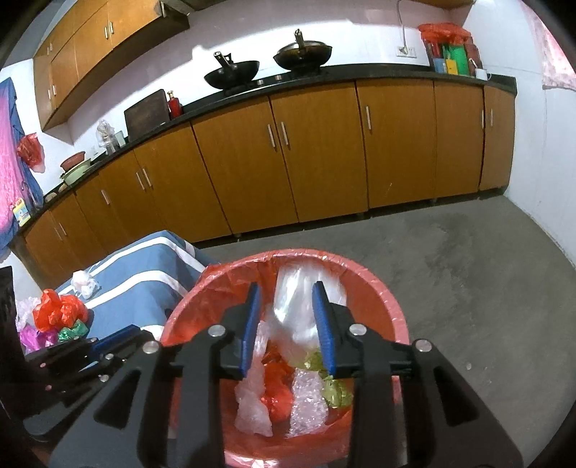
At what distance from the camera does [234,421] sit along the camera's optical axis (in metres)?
0.212

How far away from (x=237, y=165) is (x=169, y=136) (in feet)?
1.271

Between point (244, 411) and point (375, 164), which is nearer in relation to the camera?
point (244, 411)

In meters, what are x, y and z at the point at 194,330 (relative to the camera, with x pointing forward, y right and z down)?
(0.263, -0.126, 0.130)

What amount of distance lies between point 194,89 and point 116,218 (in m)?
1.034

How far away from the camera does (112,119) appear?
1.258m

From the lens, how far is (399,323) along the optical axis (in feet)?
0.604

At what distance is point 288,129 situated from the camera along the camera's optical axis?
89.2 cm

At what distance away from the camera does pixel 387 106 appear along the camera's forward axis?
79.6 cm

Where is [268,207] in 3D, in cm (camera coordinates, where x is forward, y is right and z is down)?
(112.8, -9.4, -14.2)

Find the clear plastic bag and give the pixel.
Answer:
(302, 313)

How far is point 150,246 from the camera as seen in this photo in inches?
16.69

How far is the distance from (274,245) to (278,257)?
2.839ft

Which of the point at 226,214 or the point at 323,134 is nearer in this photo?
the point at 323,134

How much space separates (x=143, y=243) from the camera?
440mm

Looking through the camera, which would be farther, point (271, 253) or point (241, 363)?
point (271, 253)

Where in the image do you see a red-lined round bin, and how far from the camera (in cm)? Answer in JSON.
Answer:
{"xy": [382, 292], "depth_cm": 22.2}

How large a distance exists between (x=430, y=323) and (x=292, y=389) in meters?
0.585

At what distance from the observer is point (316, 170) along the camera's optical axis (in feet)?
3.290
